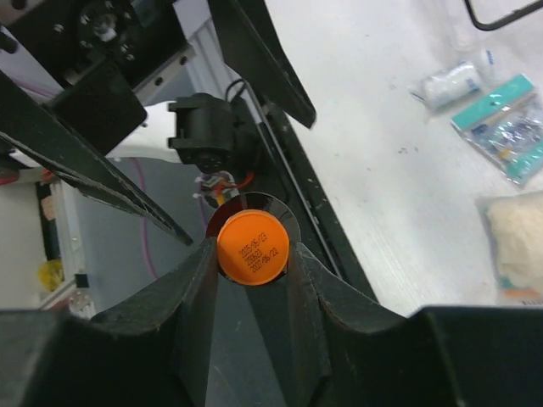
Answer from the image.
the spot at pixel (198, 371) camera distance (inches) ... 3.9
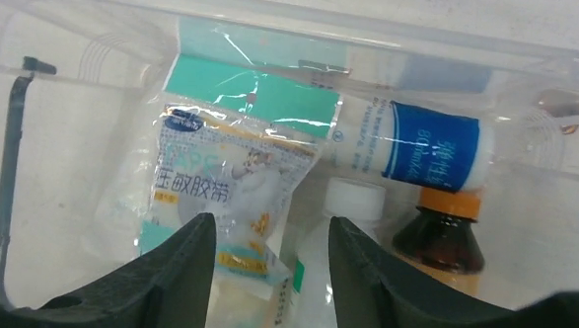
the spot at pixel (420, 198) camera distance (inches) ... 8.4
